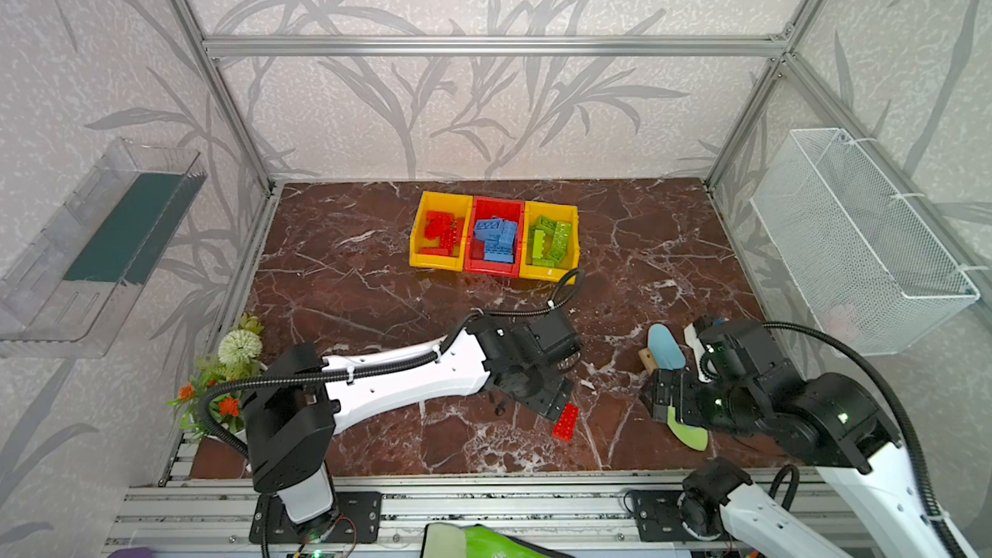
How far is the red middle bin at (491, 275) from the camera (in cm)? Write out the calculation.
Opposite edges: (464, 272), (518, 278)
Real size ≈ 11.8 cm
Size in pixels = √((518 − 464)² + (278 − 272)²) = 54 px
Focal length ≈ 470 px
Depth = focal length × real size ÷ size in pixels = 470 × 11.8 ÷ 54 = 102.7 cm
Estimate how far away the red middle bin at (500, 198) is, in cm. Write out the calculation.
Opposite edges: (474, 195), (525, 200)
Real size ≈ 11.8 cm
Size in pixels = √((525 − 474)² + (200 − 195)²) = 51 px
Depth = focal length × real size ÷ size in pixels = 470 × 11.8 ÷ 51 = 108.7 cm
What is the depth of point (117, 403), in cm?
76.4
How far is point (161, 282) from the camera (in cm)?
87.1
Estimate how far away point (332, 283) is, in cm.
103.6
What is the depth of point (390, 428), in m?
0.842
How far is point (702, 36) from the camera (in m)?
0.971
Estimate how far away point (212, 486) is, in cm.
79.5
